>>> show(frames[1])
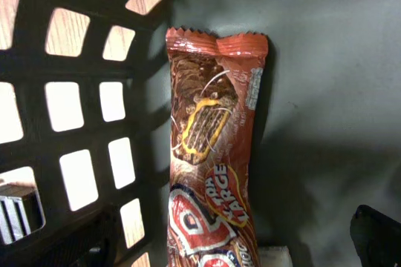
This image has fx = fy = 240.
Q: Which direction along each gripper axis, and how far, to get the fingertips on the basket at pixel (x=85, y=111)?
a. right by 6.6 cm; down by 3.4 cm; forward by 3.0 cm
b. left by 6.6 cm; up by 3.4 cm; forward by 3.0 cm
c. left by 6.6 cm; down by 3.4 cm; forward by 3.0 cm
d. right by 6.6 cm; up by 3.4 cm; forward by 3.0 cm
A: b
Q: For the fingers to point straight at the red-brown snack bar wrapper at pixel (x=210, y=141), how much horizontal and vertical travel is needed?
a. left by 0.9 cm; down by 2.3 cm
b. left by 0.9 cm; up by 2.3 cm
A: b
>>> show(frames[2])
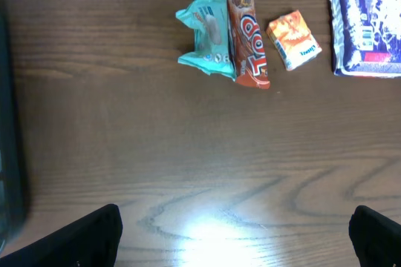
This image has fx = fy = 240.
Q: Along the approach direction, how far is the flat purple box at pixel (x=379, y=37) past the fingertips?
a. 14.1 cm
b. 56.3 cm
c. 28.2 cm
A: c
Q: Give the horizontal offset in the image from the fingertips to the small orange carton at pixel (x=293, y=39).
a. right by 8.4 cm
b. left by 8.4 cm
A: a
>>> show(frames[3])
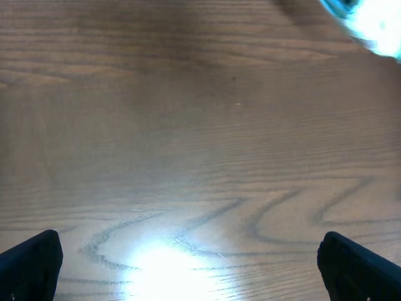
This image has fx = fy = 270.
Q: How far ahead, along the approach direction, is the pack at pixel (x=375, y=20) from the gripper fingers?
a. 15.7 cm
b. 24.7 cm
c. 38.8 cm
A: a
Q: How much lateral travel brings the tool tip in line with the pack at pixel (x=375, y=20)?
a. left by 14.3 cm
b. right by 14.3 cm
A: b
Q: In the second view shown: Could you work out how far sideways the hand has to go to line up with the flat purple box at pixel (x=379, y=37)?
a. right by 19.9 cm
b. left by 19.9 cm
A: a
